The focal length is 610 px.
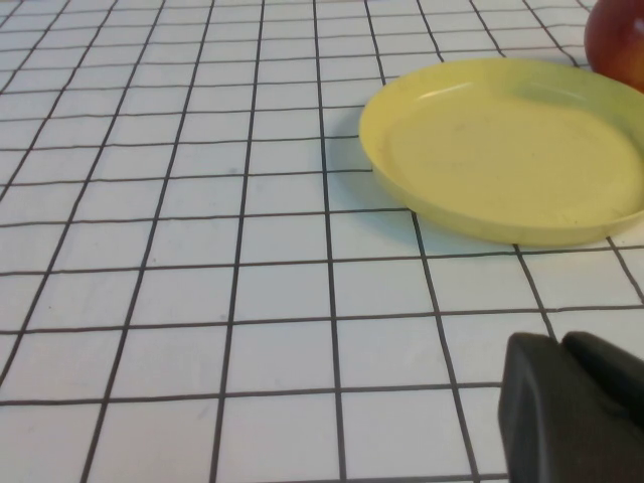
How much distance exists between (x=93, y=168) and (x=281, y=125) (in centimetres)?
12.3

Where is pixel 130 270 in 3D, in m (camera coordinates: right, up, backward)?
(-0.096, -0.010, -0.311)

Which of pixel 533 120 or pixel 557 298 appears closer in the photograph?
pixel 557 298

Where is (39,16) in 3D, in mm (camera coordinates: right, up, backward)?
(-259, 218, -571)

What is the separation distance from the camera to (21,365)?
0.27 metres

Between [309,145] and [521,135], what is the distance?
0.437 ft

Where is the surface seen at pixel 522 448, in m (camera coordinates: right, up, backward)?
(0.032, -0.031, -0.096)

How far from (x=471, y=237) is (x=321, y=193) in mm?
89

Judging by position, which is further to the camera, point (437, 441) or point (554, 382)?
point (437, 441)

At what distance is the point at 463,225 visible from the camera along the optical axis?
0.31m

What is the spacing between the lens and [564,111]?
40.1 centimetres

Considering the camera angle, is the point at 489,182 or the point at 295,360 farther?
the point at 489,182

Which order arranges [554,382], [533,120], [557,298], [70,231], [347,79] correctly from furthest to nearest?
1. [347,79]
2. [533,120]
3. [70,231]
4. [557,298]
5. [554,382]

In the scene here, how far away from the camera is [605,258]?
0.30m

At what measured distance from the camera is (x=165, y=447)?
0.774 ft

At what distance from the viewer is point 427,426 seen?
23.8cm

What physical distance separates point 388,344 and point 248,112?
22.3 centimetres

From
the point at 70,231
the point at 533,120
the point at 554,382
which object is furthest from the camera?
the point at 533,120

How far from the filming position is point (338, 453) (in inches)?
9.09

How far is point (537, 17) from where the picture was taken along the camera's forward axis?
0.52 metres

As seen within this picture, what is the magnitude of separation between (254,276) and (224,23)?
0.32m

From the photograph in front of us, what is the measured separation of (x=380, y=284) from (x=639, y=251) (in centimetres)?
13.1

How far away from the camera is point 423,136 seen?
1.268 ft
